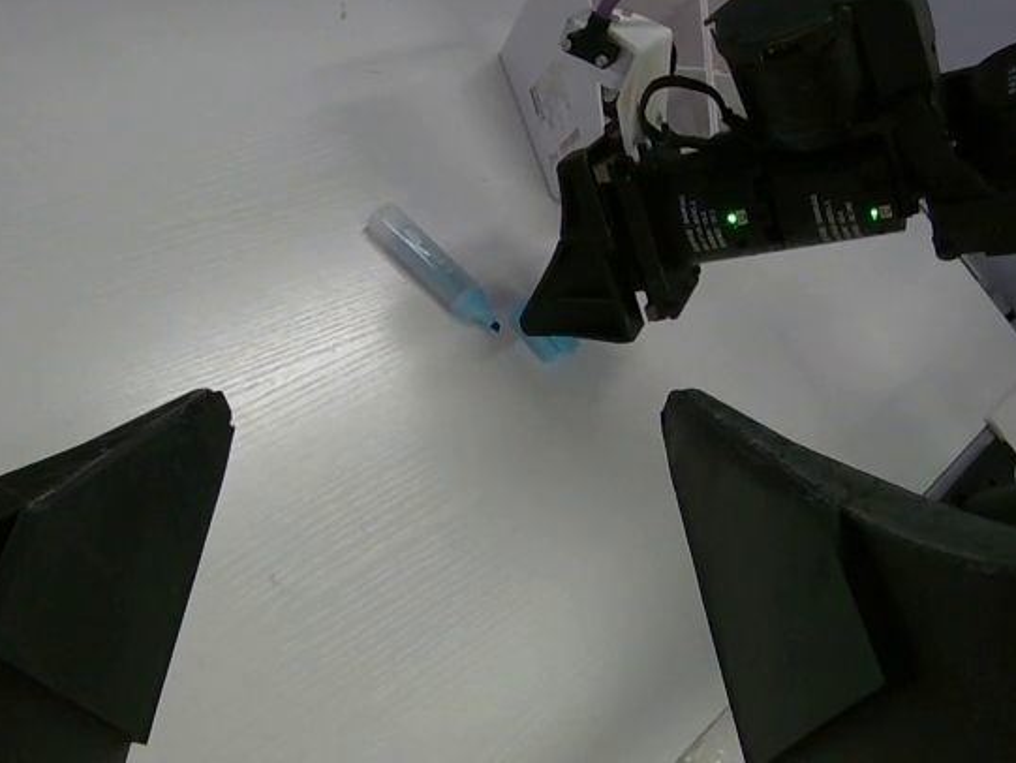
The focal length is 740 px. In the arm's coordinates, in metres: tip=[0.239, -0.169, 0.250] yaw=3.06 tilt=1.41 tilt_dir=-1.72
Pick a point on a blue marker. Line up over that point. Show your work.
Blue marker: pixel (389, 226)
Going straight down, the gripper lands at: (280, 587)
Offset right in the picture ≈ 0.037 m
Offset up in the picture ≈ 0.205 m
Picture right, in the arm's axes = (cos(yaw), sin(yaw)) = (cos(3.06), sin(3.06)) = (-0.997, 0.082)
Picture up, in the arm's axes = (-sin(yaw), cos(yaw)) = (-0.082, -0.997)
Move = offset right · picture right + offset up · picture up = 0.037 · (-0.997, 0.082) + 0.205 · (-0.082, -0.997) = (-0.054, -0.201) m
Target = tip + move = (0.239, -0.169) + (-0.054, -0.201) = (0.185, -0.370) m
Length of the move = √((-0.054)² + (-0.201)²) = 0.208 m
Lined up before moving (within 0.02 m)? 0.208 ≥ 0.02, so no
